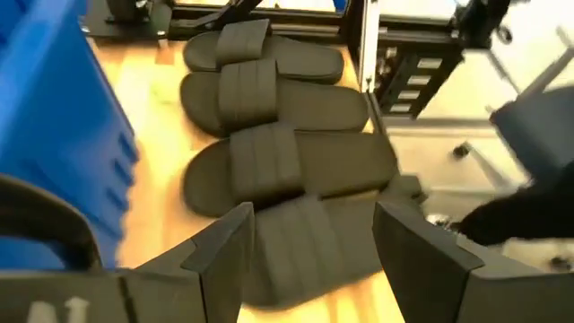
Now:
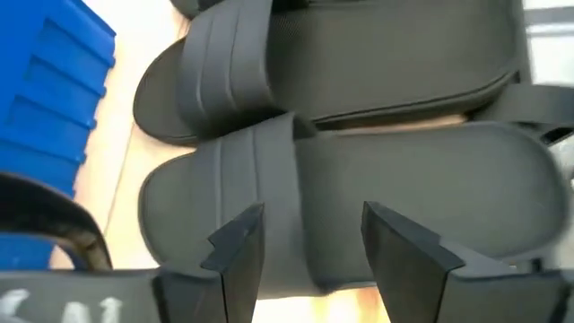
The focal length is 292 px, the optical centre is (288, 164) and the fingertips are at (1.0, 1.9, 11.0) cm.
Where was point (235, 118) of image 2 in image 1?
[275, 196]
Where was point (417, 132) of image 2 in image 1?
[358, 200]
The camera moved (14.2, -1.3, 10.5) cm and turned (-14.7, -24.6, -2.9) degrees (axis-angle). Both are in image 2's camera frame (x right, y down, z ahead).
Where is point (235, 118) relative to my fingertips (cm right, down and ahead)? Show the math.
Same point in image 1: (275, 196)
Lens distortion: small
Corrected for the turn = (275, 196) rotated by (14.7, 24.6, 2.9) degrees = (407, 122)
Parallax in x = 407 - 235 = 172 px
Pixels from centre = 407 - 288 = 119 px
Depth = (focal length * move right - pixels from centre * move ahead) / parallax = (292 * 14.2 - 119 * 10.5) / 172 = (4146.4 - 1249.5) / 172 = 2896.9 / 172 = 16.8 cm
Right of the camera = (x - centre x) * depth / focal length = (235 - 288) * 16.8 / 292 = -3.0 cm
Down from the camera = (y - centre y) * depth / focal length = (118 - 164) * 16.8 / 292 = -2.6 cm
From the fingertips = (right, down, depth) - fingertips = (-3.0, -2.6, 16.8) - (1.0, 1.9, 11.0) = (-4.0, -4.5, 5.8) cm
Is that point where the fingertips would close? no
